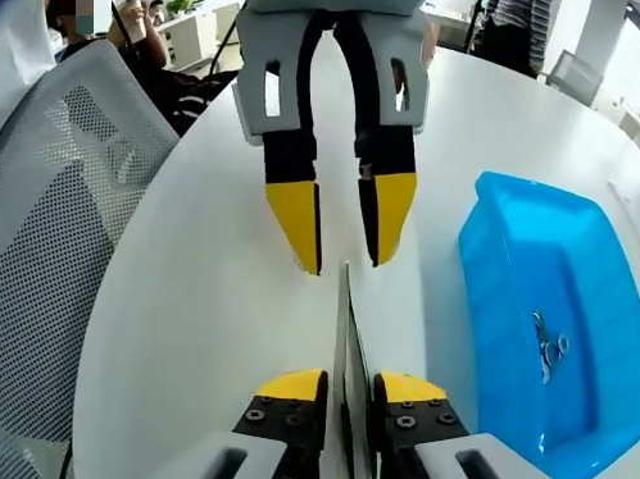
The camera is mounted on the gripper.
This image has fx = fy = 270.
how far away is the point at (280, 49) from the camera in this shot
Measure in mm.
93 mm
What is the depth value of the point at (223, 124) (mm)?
254 mm
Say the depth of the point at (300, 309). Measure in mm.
141 mm
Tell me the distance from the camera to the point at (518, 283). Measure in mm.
91 mm
